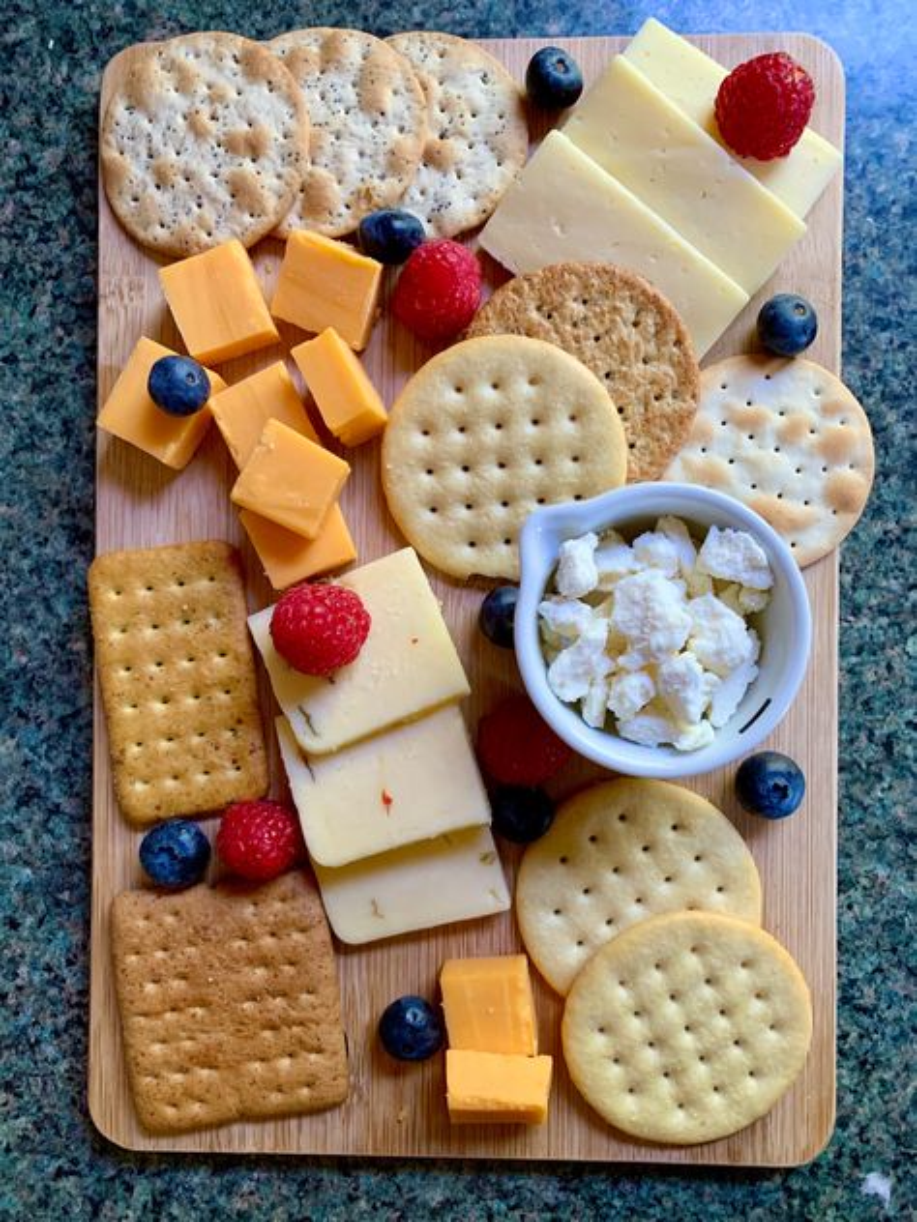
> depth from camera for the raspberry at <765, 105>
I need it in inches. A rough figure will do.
18in
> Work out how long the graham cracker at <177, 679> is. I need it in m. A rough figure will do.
0.06m
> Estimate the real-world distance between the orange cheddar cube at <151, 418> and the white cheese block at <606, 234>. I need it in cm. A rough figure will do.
12cm
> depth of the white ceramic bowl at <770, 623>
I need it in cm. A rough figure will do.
44cm
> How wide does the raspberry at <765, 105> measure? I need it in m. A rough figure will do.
0.02m
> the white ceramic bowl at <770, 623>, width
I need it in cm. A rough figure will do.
7cm
